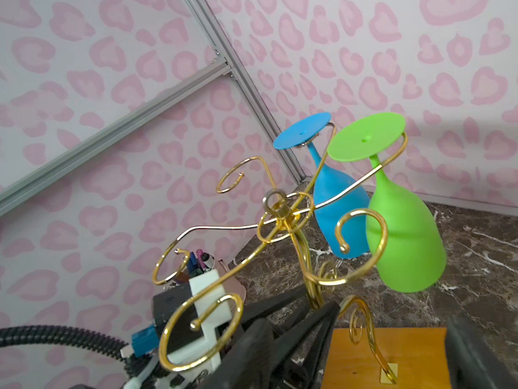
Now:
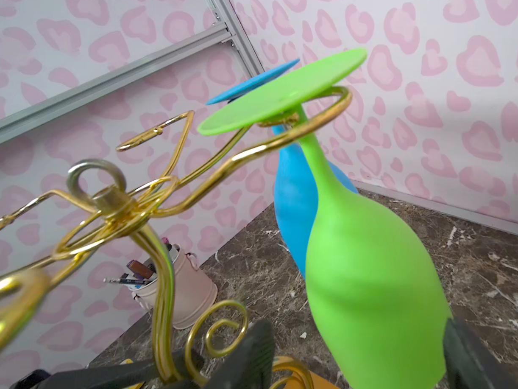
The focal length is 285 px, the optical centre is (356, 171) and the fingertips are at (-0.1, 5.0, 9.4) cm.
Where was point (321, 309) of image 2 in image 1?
[393, 246]
